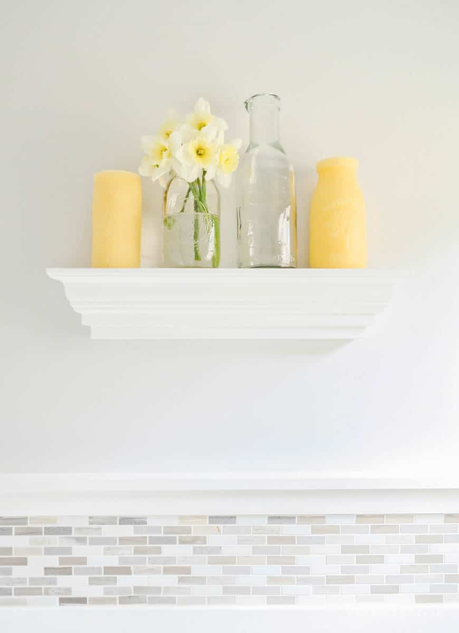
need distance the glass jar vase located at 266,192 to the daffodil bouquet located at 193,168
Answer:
13.1 centimetres.
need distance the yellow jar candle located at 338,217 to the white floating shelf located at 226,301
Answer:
22.4 centimetres.
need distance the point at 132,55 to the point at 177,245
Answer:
34.8 centimetres.
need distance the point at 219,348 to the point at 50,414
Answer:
30.3 centimetres.
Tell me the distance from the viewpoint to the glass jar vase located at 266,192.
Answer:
140.0 centimetres.
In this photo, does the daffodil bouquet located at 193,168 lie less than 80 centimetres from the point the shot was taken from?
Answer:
No.
